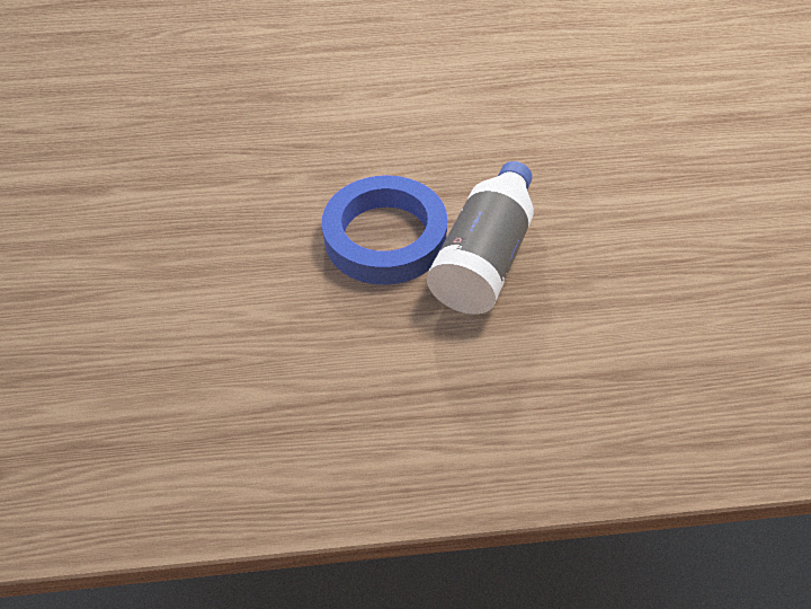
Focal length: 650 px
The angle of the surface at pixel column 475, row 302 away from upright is 0 deg.
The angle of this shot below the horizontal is 53 deg.
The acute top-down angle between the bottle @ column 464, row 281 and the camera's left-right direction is 66 deg.
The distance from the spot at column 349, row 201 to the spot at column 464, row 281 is 14.5 cm.
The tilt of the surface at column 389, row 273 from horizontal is 90 deg.
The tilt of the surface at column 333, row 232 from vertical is 90 deg.
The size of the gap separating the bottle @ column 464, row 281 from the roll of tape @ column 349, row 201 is 0.6 cm.
